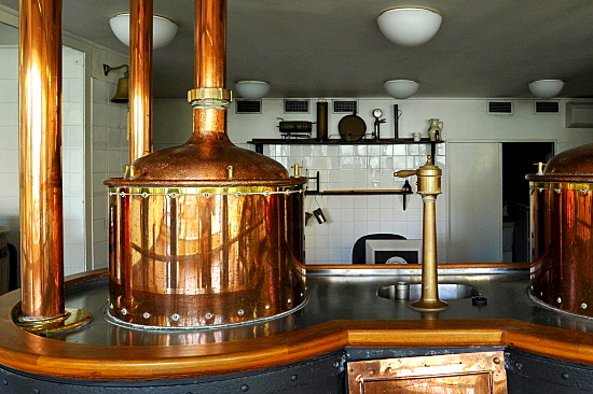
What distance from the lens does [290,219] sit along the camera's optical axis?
79.3 inches

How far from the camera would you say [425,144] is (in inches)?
244

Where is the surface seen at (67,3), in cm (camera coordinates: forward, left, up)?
(308, 120, 104)

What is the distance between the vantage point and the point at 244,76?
16.8 feet

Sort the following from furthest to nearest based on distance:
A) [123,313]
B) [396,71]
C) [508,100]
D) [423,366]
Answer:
[508,100]
[396,71]
[123,313]
[423,366]

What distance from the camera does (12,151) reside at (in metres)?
3.90

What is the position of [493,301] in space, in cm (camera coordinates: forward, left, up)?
(205, -77, -41)

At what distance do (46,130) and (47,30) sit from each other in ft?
1.07

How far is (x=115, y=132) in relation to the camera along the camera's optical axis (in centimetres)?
430

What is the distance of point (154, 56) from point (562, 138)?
15.2ft

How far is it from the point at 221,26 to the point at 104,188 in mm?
2397

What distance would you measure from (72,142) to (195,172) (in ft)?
7.77

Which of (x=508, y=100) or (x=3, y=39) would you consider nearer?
(x=3, y=39)

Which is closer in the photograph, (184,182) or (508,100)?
(184,182)

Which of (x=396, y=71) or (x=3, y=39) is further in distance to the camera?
(x=396, y=71)

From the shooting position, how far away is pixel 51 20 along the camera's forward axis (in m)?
1.90

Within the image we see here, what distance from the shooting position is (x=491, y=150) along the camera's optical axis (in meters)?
6.20

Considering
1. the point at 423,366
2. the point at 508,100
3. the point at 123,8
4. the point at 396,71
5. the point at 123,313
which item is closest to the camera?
the point at 423,366

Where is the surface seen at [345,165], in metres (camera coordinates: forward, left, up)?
(6.37, -0.59, 0.38)

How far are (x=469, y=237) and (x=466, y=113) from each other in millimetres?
1479

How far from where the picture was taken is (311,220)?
6560 millimetres

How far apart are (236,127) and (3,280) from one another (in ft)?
12.2

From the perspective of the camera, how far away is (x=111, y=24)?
3.07 meters
